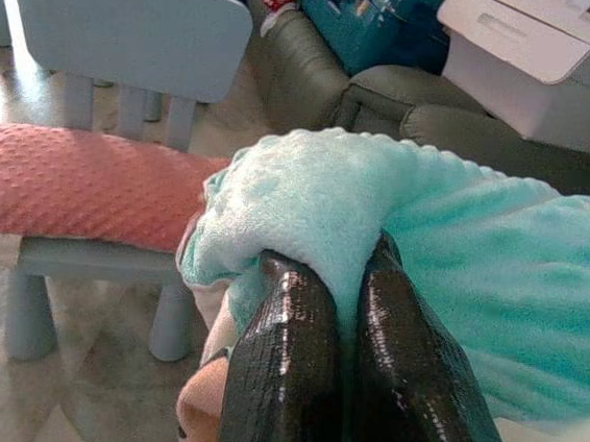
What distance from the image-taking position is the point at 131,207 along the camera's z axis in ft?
2.305

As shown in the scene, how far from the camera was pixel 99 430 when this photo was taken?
0.810 meters

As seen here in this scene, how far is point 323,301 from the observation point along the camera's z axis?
69 mm

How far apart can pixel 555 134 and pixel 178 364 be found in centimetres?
95.5

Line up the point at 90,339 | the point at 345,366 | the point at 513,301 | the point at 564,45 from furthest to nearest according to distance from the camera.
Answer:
the point at 90,339, the point at 564,45, the point at 513,301, the point at 345,366

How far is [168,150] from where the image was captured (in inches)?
33.05

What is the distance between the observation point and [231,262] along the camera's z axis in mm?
95

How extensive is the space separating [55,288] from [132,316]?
0.184 meters

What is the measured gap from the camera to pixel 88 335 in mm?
920

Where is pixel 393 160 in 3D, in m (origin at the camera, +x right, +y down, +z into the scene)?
(0.027, -0.017, 0.116)

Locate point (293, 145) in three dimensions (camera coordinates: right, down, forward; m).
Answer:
(0.000, -0.020, 0.114)

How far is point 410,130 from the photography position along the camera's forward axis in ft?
2.698

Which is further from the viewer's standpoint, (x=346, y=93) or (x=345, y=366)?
(x=346, y=93)

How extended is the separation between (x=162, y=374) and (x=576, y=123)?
1.036 metres

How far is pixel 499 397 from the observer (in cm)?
9.7

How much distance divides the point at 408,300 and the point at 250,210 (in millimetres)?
39

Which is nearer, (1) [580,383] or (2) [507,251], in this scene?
(1) [580,383]

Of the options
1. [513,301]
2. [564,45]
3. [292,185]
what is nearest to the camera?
[292,185]

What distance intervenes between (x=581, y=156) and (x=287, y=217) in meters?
1.085

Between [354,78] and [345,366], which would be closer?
[345,366]

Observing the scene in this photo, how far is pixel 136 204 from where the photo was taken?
2.316ft

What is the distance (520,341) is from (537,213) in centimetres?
4.6

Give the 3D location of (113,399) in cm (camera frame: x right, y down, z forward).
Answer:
(-36.3, 35.7, 85.0)
